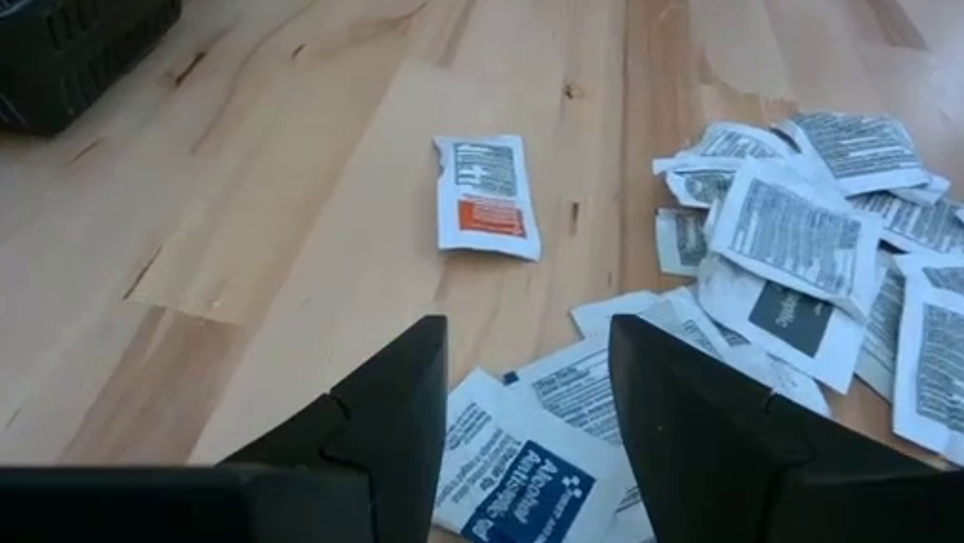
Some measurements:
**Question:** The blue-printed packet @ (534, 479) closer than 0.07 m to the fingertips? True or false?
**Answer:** True.

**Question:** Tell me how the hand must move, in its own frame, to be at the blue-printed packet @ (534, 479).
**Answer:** Shift 0.003 m right, 0.043 m down and 0.016 m forward.

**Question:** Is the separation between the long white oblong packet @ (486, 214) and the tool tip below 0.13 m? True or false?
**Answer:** True.

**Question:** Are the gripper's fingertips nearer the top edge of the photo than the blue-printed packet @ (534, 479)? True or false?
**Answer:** True.

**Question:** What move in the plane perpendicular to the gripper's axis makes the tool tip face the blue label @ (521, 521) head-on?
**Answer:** Just 0.000 m left and 0.048 m down.

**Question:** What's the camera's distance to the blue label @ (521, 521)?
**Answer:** Roughly 0.134 m from the viewpoint.

